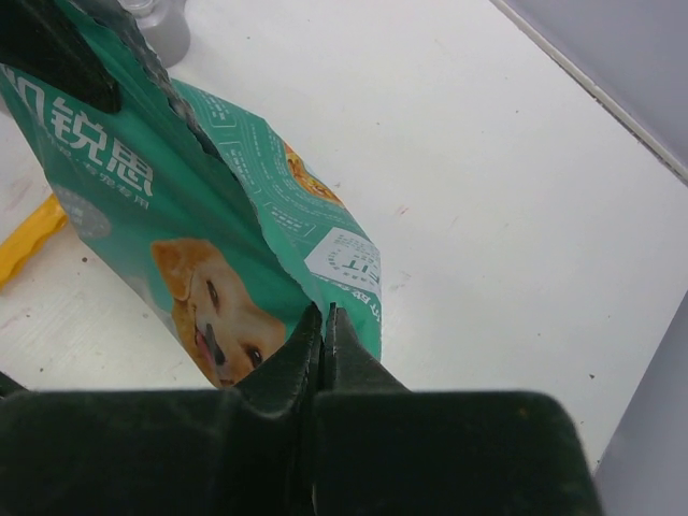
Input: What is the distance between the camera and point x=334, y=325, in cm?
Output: roughly 12.7 cm
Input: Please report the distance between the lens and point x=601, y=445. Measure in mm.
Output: roughly 531 mm
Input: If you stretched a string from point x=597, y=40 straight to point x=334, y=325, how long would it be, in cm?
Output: roughly 62.2 cm
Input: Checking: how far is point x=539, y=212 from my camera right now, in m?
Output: roughly 0.548 m
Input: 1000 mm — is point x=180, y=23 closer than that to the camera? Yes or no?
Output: yes
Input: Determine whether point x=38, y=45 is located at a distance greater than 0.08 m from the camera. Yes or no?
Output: yes
